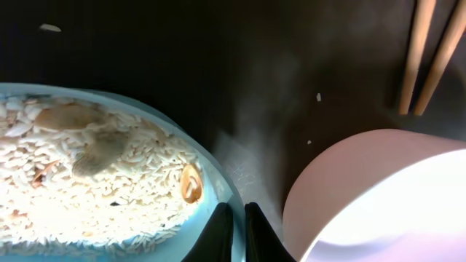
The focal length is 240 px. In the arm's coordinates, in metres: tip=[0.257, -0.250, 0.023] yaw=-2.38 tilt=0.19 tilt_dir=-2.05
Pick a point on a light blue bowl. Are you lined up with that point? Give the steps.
Light blue bowl: at (219, 190)
Going straight down, the gripper lands at: (222, 174)
Gap right in the image ~ -0.004 m
Gap up in the image ~ 0.003 m
Image right, in the arm's axes = (cos(yaw), sin(yaw)) = (cos(-2.38), sin(-2.38)) = (-0.724, -0.690)
Image up, in the arm's axes = (-sin(yaw), cos(yaw)) = (0.690, -0.724)
Move = gap right * image right + gap up * image up = -0.004 * (-0.724, -0.690) + 0.003 * (0.690, -0.724) = (0.005, 0.001) m
Target = tip + move = (0.257, -0.250) + (0.005, 0.001) = (0.262, -0.249) m
Distance to move = sqrt(0.005**2 + 0.001**2) = 0.005 m
Lined up (within 0.02 m)? 0.005 < 0.02, so yes
